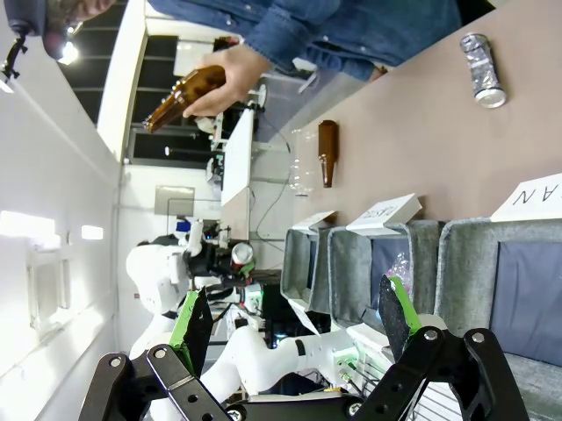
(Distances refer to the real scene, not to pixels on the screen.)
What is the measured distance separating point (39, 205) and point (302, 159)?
252.5cm

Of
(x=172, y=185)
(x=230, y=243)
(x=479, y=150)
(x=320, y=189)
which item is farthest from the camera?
(x=172, y=185)

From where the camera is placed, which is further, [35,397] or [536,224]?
[35,397]

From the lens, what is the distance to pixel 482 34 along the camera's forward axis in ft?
1.21

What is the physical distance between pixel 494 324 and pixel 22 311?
109.46 inches

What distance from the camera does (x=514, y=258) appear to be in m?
0.36

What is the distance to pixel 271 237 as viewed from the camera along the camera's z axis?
7.806ft

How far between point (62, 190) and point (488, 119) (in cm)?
358.4

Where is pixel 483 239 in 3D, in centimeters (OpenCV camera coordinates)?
(29.1, 3.4, 39.7)

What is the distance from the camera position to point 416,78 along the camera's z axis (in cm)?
56.8

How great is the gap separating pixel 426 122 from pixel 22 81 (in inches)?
107.67

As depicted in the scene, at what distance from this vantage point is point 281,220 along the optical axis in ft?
7.91

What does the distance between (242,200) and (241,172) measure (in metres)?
0.22

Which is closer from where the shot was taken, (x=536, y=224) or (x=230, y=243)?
(x=536, y=224)

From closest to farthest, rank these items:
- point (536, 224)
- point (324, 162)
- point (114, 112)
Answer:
1. point (536, 224)
2. point (324, 162)
3. point (114, 112)

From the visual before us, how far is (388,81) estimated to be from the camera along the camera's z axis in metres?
0.66

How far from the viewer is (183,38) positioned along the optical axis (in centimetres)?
488.8

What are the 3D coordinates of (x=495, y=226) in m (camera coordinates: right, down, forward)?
(0.302, 0.015, 0.382)

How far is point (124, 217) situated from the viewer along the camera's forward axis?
5111mm

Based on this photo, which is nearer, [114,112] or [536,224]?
[536,224]

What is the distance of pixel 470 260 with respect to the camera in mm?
407

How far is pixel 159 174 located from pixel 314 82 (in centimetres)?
334.8

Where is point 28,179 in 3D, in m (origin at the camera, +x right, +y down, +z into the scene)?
(-2.106, -0.308, 2.071)
